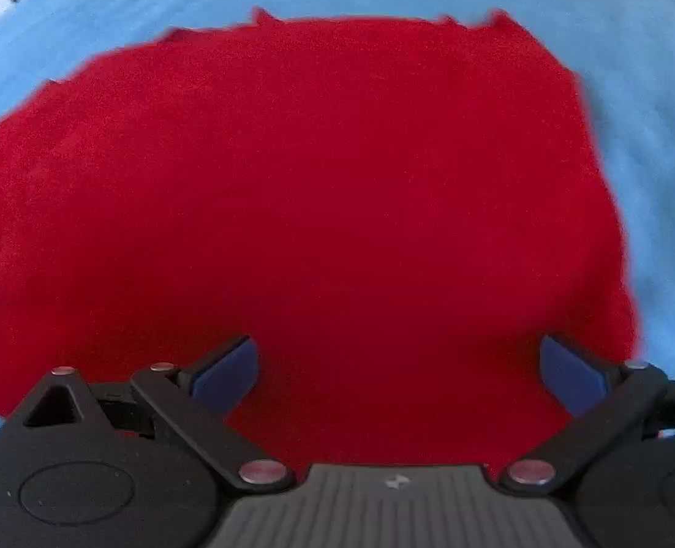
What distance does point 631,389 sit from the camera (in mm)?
74

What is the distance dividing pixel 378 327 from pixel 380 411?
0.095ft

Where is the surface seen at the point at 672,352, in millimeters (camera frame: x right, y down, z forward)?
(117, 30, 129)

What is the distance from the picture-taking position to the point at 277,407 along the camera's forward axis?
13.6 cm

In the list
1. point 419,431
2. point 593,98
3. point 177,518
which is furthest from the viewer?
point 593,98

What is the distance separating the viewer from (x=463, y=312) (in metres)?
0.143

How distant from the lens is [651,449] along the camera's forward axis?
0.177 ft

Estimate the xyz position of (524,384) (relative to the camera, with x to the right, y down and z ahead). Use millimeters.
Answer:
(54, 33, 124)

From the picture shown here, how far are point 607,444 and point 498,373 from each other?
6.8 cm

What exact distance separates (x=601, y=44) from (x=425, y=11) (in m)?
0.139

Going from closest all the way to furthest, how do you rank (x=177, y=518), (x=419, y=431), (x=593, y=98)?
1. (x=177, y=518)
2. (x=419, y=431)
3. (x=593, y=98)

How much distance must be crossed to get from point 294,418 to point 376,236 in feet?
0.231

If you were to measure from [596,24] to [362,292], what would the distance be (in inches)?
11.64

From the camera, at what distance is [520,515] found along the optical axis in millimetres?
49

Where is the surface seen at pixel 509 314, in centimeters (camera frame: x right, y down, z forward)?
(5.5, 1.4, 14.0)

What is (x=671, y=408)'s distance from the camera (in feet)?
0.236

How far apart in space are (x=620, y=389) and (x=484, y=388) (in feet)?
0.177

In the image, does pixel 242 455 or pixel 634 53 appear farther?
pixel 634 53

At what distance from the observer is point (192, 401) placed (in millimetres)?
83

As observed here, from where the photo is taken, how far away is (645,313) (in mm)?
140

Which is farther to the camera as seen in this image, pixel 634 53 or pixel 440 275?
pixel 634 53

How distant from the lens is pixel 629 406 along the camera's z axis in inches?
2.71

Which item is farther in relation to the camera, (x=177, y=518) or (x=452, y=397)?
(x=452, y=397)
